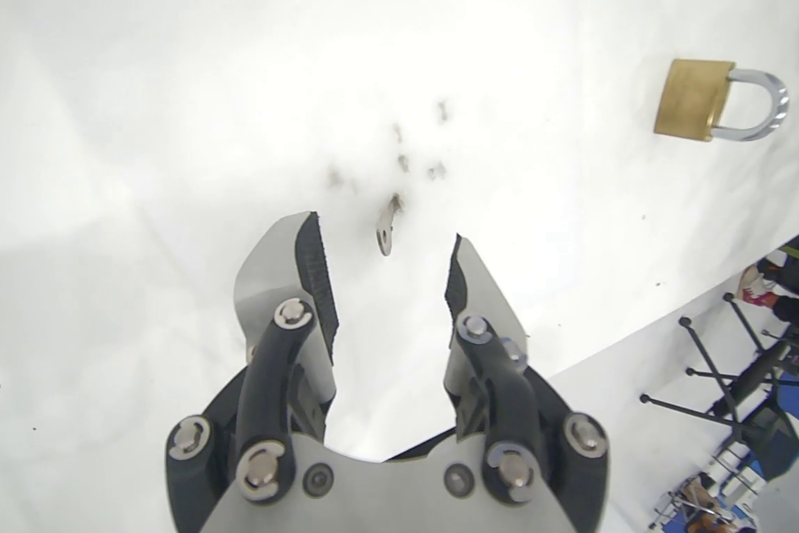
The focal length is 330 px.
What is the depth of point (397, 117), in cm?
14.1
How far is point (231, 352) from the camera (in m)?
0.16
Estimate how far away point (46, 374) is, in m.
0.13
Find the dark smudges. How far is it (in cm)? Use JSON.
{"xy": [402, 161], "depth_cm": 15.1}
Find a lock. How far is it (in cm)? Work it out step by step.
Pixel: (696, 99)
Opposite edges: (720, 138), (724, 61)
Size in pixels = √((724 − 720)² + (138 − 61)²) = 77 px
Physical size ≈ 4.3 cm
Depth = focal length × physical size / size in pixels = 330 × 4.3 / 77 = 18.4 cm
